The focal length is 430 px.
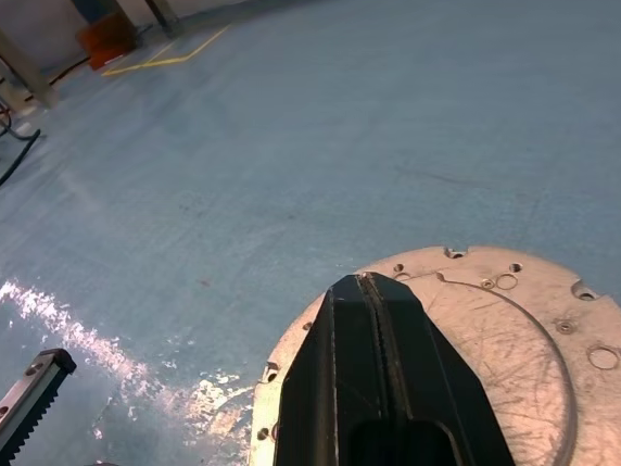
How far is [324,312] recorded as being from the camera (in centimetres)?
8.3

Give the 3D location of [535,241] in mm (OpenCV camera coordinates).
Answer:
(90, 4, 169)

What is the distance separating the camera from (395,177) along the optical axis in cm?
23.4

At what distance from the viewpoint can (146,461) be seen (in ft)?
0.549

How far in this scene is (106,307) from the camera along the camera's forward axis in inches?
10.02

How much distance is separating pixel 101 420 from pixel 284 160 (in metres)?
0.190

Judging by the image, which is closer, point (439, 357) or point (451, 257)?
point (439, 357)

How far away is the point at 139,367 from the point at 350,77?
0.882ft

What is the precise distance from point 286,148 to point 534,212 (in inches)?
7.14

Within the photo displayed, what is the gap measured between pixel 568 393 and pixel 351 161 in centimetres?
20.0

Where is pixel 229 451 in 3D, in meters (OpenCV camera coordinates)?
(-0.030, 0.081, 0.156)

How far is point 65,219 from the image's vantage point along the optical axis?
15.06 inches

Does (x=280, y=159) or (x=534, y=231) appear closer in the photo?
(x=534, y=231)

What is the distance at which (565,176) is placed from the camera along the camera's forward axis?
0.185 m

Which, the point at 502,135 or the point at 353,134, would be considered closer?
the point at 502,135

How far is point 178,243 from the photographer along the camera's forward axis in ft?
0.898

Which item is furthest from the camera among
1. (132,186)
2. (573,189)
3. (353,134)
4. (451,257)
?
(132,186)

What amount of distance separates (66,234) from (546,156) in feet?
1.170

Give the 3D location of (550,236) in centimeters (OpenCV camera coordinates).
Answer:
(9.5, 0.1, 16.8)

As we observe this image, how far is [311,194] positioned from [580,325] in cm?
18.0

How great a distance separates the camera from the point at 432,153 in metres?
0.235

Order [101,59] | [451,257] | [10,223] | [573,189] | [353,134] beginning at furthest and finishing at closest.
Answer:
[101,59]
[10,223]
[353,134]
[573,189]
[451,257]

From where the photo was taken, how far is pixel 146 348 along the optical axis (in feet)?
0.704
